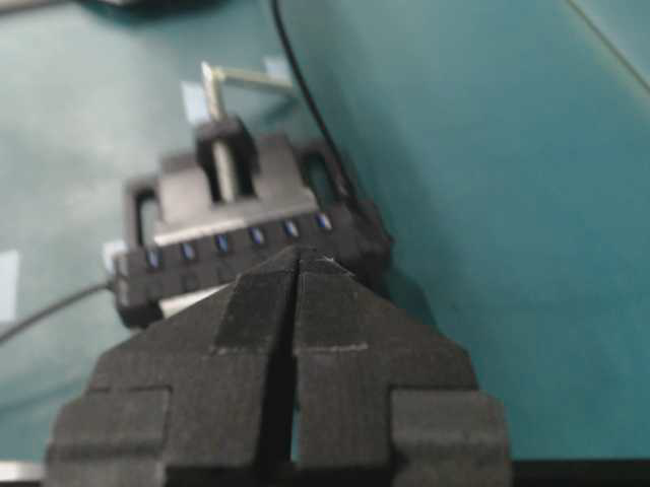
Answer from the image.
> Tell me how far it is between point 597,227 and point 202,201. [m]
0.271
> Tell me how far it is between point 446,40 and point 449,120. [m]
0.110
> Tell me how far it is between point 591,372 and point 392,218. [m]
0.166
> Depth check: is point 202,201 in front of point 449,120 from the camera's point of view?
yep
